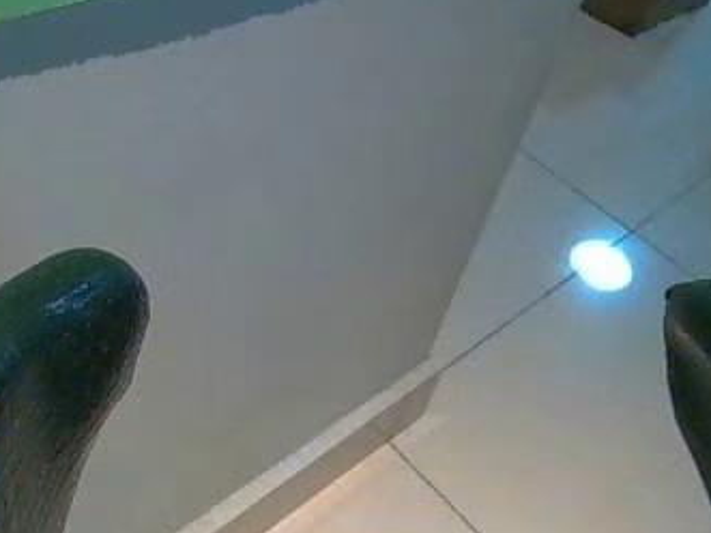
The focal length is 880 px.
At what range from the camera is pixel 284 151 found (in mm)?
430

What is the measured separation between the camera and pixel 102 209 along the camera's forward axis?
1.178ft

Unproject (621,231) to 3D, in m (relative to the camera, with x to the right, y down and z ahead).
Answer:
(0.370, -0.049, 1.236)

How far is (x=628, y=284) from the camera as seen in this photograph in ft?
3.845

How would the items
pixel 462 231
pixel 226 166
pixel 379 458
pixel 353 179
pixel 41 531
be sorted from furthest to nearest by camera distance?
1. pixel 379 458
2. pixel 462 231
3. pixel 353 179
4. pixel 226 166
5. pixel 41 531

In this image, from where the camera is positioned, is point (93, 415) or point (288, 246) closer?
point (93, 415)

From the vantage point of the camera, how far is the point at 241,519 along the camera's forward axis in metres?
0.788

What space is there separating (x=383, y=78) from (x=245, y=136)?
0.091m

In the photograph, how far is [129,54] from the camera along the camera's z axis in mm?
313

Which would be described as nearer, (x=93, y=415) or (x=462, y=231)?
(x=93, y=415)

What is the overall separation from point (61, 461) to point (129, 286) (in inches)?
0.91

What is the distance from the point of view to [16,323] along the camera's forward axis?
7.9 centimetres

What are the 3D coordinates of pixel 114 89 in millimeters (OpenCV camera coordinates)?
(-89, -65, 319)

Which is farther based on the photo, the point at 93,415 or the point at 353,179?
the point at 353,179

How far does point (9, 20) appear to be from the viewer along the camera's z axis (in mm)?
264

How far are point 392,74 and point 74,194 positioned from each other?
18.7cm

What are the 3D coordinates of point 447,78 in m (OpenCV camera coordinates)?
(0.053, -0.108, 0.504)

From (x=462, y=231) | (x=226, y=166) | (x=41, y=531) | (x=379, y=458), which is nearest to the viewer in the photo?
(x=41, y=531)

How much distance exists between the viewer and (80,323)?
0.087 meters

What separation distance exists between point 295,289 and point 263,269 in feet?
0.178

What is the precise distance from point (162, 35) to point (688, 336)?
0.260 meters

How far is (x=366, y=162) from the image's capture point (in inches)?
19.60

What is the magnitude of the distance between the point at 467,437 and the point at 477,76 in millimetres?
544
